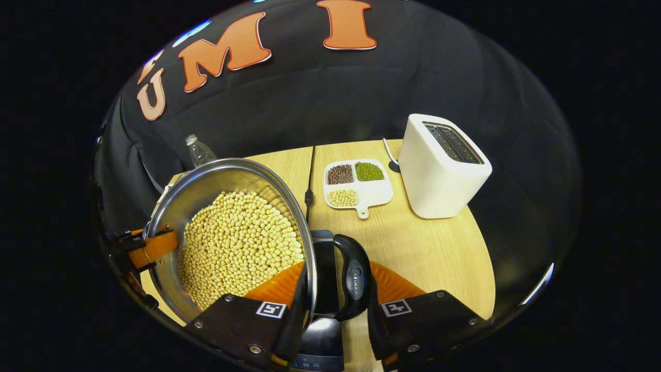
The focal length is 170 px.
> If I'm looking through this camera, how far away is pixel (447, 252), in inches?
9.3 in
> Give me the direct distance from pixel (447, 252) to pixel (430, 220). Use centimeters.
8.6 cm
